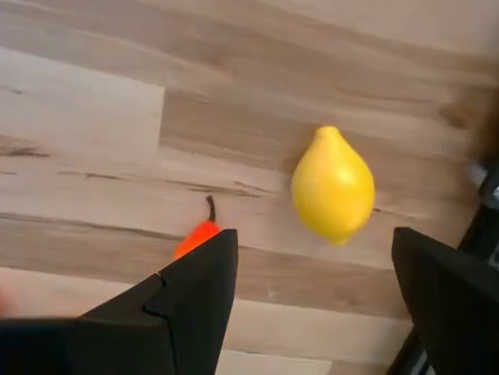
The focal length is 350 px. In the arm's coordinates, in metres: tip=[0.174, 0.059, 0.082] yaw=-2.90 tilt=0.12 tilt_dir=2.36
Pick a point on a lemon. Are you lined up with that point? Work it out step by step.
Lemon: pixel (335, 185)
Where the gripper would land: (296, 135)
Offset right in the picture ≈ 0.016 m
Offset up in the picture ≈ -0.014 m
Picture right, in the arm's axes = (cos(yaw), sin(yaw)) = (cos(-2.90), sin(-2.90)) = (-0.971, -0.239)
Picture up, in the arm's axes = (-sin(yaw), cos(yaw)) = (0.239, -0.971)
Move = offset right × picture right + offset up × picture up = 0.016 × (-0.971, -0.239) + (-0.014) × (0.239, -0.971) = (-0.019, 0.010) m
Goal = tip + move = (0.174, 0.059) + (-0.019, 0.010) = (0.155, 0.069) m
Distance to move = √((-0.019)² + 0.010²) = 0.021 m
Lined up (within 0.02 m)? 0.021 ≥ 0.02, so no
